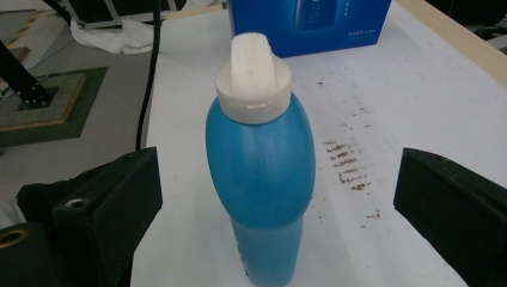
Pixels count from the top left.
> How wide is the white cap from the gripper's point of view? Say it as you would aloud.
Three centimetres
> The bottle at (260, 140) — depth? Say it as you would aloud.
Eleven centimetres
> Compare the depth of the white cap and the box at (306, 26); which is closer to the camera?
The white cap
